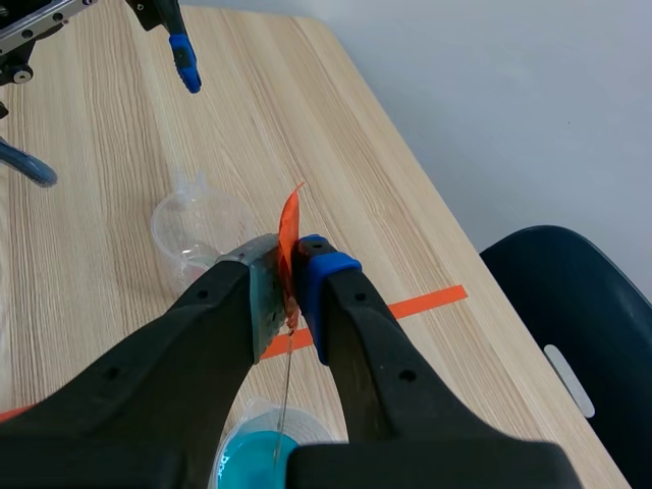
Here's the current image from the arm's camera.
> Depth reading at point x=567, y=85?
Roughly 33.1 inches.
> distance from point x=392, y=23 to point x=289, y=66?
It comes to 10.6 inches.
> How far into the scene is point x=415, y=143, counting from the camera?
40.6 inches or so.
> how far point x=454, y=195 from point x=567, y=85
Best guess: 15.2 inches.
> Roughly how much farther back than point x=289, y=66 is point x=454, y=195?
Estimated 16.3 inches.
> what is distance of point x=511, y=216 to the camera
Maybe 45.2 inches.
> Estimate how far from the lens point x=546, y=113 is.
Looks like 35.3 inches.
